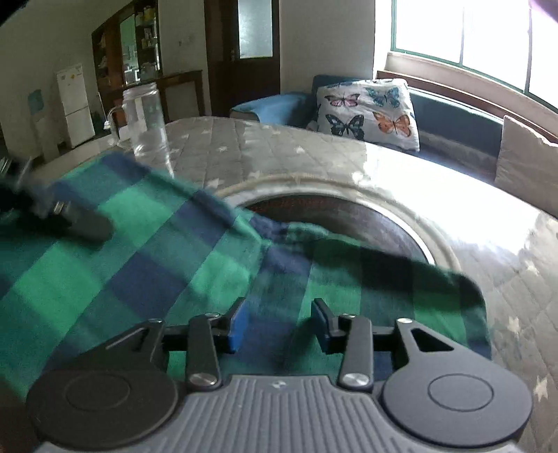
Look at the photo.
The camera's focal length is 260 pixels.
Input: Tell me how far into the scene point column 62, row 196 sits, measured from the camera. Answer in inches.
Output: ~4.7 inches
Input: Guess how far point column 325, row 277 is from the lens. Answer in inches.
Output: ~7.8 inches
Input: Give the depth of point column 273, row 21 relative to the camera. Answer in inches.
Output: ~60.5 inches
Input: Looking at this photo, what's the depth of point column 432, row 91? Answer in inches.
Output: ~57.8 inches
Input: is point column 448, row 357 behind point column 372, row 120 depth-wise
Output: no
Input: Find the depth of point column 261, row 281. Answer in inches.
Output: ~7.7 inches
